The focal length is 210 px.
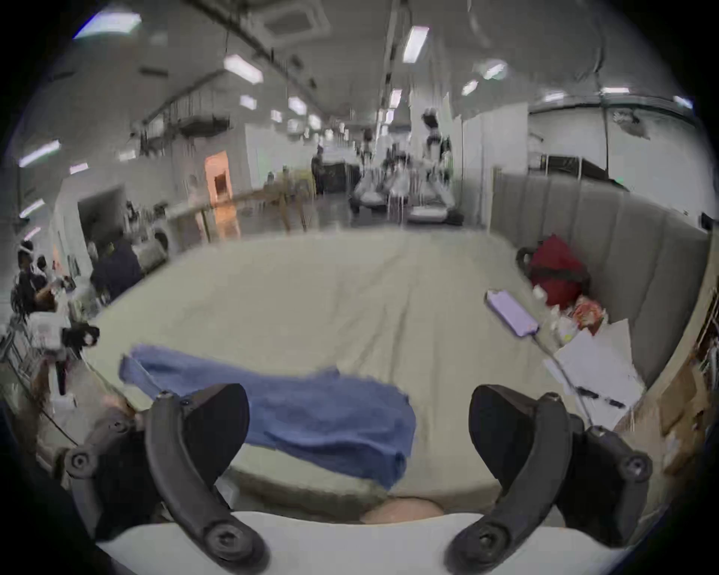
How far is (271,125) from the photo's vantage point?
241.60 inches

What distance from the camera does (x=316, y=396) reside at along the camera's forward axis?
286 millimetres

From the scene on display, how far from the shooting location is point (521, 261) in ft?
2.025

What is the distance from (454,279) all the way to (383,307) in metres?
0.258

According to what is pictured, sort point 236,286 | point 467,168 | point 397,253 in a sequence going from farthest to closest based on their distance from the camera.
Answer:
point 467,168
point 397,253
point 236,286

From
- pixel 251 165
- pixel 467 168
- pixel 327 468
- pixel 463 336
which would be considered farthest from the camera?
pixel 251 165

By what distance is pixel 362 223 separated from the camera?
11.413ft

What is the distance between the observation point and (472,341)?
37.9 centimetres

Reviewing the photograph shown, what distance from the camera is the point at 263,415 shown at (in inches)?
10.24

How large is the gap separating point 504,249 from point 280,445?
1.005m

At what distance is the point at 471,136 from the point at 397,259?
3.536 meters

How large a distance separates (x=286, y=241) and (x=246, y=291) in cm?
53.4

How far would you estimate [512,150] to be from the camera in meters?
1.797

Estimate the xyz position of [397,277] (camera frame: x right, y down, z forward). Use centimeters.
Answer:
(11.4, -3.0, 63.3)

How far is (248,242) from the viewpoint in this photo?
118.5cm

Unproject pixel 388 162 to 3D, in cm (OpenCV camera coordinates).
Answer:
(54.0, -231.2, 346.9)

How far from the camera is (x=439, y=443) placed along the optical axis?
0.221 meters

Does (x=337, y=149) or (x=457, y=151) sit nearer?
(x=457, y=151)

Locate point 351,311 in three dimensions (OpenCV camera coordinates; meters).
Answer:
(-0.020, 0.055, 0.497)

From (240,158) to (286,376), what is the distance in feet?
25.544

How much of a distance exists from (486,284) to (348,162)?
8218mm

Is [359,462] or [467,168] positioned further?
[467,168]

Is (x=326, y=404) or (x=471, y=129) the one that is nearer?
(x=326, y=404)
